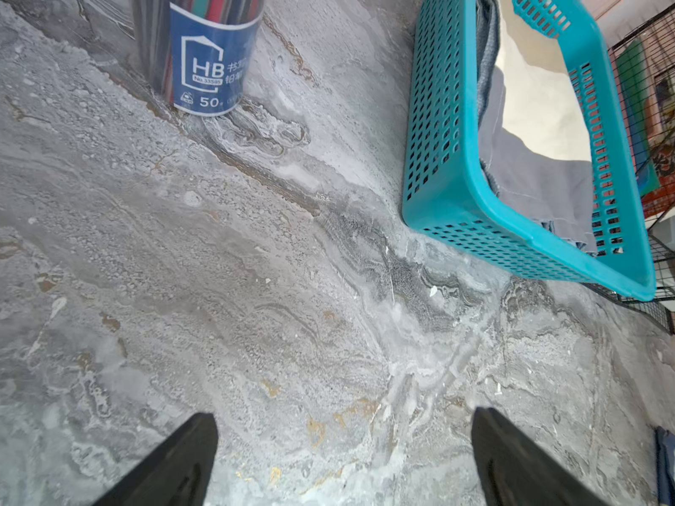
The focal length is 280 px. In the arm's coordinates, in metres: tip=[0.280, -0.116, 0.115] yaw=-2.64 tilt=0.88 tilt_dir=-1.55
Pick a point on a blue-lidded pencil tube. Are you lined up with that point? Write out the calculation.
Blue-lidded pencil tube: at (205, 57)
Going straight down, the gripper lands at: (266, 382)
Gap right in the picture: about -0.060 m
Gap up in the picture: about 0.165 m
Picture right, in the arm's axes = (cos(yaw), sin(yaw)) = (cos(-2.64), sin(-2.64)) = (-0.877, -0.481)
Picture up, in the arm's axes = (-sin(yaw), cos(yaw)) = (0.481, -0.877)
Move = gap right * picture right + gap up * picture up = -0.060 * (-0.877, -0.481) + 0.165 * (0.481, -0.877) = (0.132, -0.116) m
Goal = tip + move = (0.280, -0.116) + (0.132, -0.116) = (0.412, -0.232) m
Length of the move = sqrt(0.132^2 + (-0.116)^2) = 0.176 m
Lined up (within 0.02 m)? 0.176 >= 0.02, so no
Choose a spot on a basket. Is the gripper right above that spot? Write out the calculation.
Basket: at (441, 131)
Going straight down, the gripper lands at: (266, 382)
Gap right in the picture: about 0.106 m
Gap up in the picture: about 0.173 m
Picture right, in the arm's axes = (cos(yaw), sin(yaw)) = (cos(-2.64), sin(-2.64)) = (-0.877, -0.481)
Picture up, in the arm's axes = (-sin(yaw), cos(yaw)) = (0.481, -0.877)
Move = gap right * picture right + gap up * picture up = 0.106 * (-0.877, -0.481) + 0.173 * (0.481, -0.877) = (-0.010, -0.203) m
Goal = tip + move = (0.280, -0.116) + (-0.010, -0.203) = (0.270, -0.319) m
Length of the move = sqrt((-0.010)^2 + (-0.203)^2) = 0.203 m
Lined up (within 0.02 m)? 0.203 >= 0.02, so no
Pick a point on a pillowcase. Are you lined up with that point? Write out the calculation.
Pillowcase: at (538, 122)
Going straight down, the gripper lands at: (266, 382)
Gap right in the picture: about 0.249 m
Gap up in the picture: about 0.233 m
Picture right, in the arm's axes = (cos(yaw), sin(yaw)) = (cos(-2.64), sin(-2.64)) = (-0.877, -0.481)
Picture up, in the arm's axes = (-sin(yaw), cos(yaw)) = (0.481, -0.877)
Move = gap right * picture right + gap up * picture up = 0.249 * (-0.877, -0.481) + 0.233 * (0.481, -0.877) = (-0.106, -0.324) m
Goal = tip + move = (0.280, -0.116) + (-0.106, -0.324) = (0.174, -0.440) m
Length of the move = sqrt((-0.106)^2 + (-0.324)^2) = 0.341 m
Lined up (within 0.02 m)? 0.341 >= 0.02, so no
